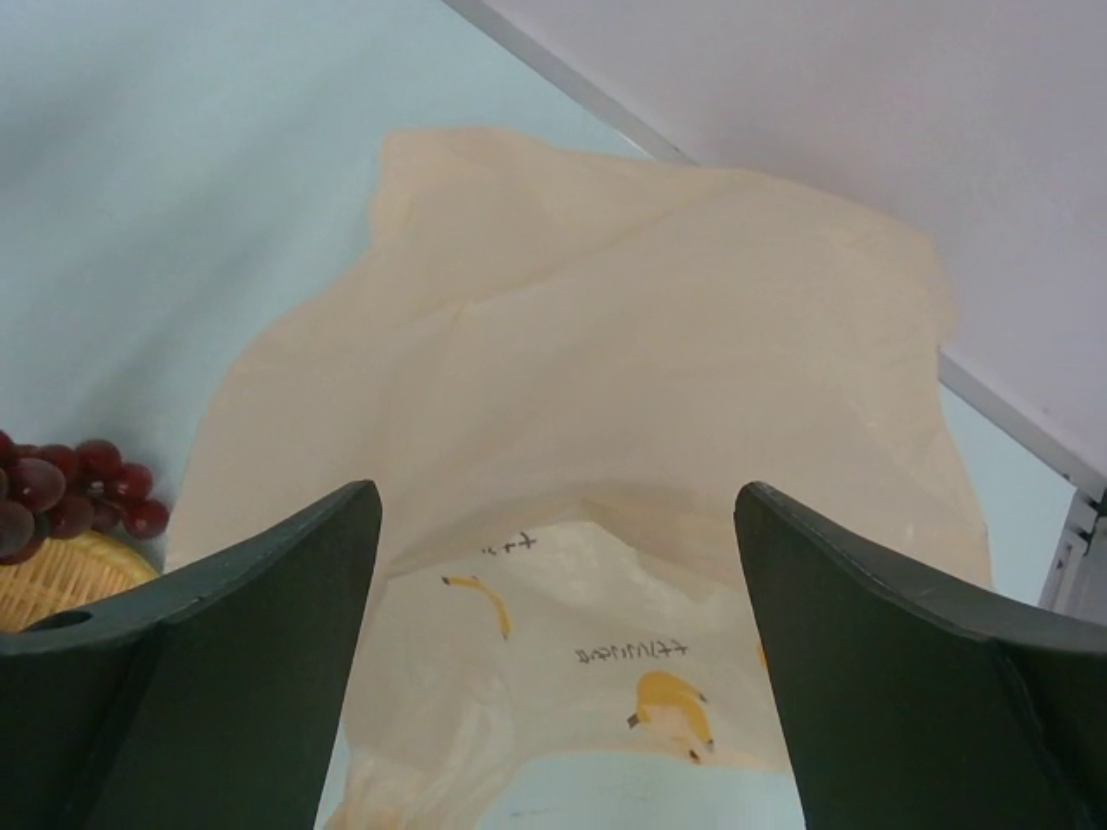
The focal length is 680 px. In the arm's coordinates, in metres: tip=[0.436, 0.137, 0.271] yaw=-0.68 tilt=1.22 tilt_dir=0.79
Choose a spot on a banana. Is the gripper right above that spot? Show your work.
Banana: pixel (474, 583)
Going straight down, the gripper lands at: (446, 584)
Error right in the image ≈ 0.014 m
Error up in the image ≈ 0.000 m
Image right, in the arm's axes = (cos(yaw), sin(yaw)) = (cos(-0.68), sin(-0.68)) = (0.778, -0.629)
Image up, in the arm's axes = (-sin(yaw), cos(yaw)) = (0.629, 0.778)
Move = error right × image right + error up × image up = 0.014 × (0.778, -0.629) + 0.000 × (0.629, 0.778) = (0.011, -0.009) m
Target = tip + move = (0.436, 0.137) + (0.011, -0.009) = (0.447, 0.128) m
Length of the move = √(0.011² + (-0.009)²) = 0.014 m
Lined up (within 0.02 m)? 0.014 < 0.02, so yes
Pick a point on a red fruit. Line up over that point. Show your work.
Red fruit: pixel (147, 517)
Going straight down, the gripper lands at: (446, 584)
Error right in the image ≈ -0.149 m
Error up in the image ≈ 0.027 m
Image right, in the arm's axes = (cos(yaw), sin(yaw)) = (cos(-0.68), sin(-0.68)) = (0.778, -0.629)
Image up, in the arm's axes = (-sin(yaw), cos(yaw)) = (0.629, 0.778)
Move = error right × image right + error up × image up = -0.149 × (0.778, -0.629) + 0.027 × (0.629, 0.778) = (-0.099, 0.115) m
Target = tip + move = (0.436, 0.137) + (-0.099, 0.115) = (0.337, 0.252) m
Length of the move = √((-0.099)² + 0.115²) = 0.152 m
Lined up already (within 0.02 m)? 0.152 ≥ 0.02, so no
